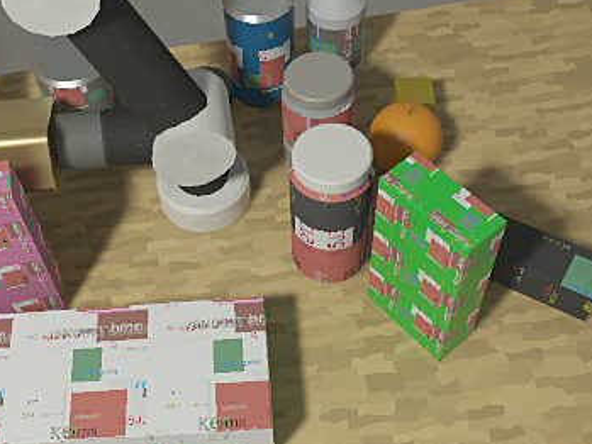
Looking at this photo, is the spot at pixel (204,339) or the bottle at (336,14) farther from where the picture was taken? Answer: The bottle at (336,14)
How much extra depth does the spot at pixel (195,48) have over the spot at pixel (399,146)? Measure in cm. Answer: 15.1 centimetres
how far away is the spot at pixel (379,333) from the camera in this shot
Measure in cm. Answer: 74.1 centimetres
What is the distance between the camera and the spot at pixel (238,322)? Measure in cm. Answer: 67.8 centimetres
What's the camera's distance to the spot at pixel (89,302)? Measure in cm. Answer: 76.2 centimetres
From where this photo was taken, how far away is the spot at pixel (348,243)? Measure in cm. Answer: 71.8 centimetres
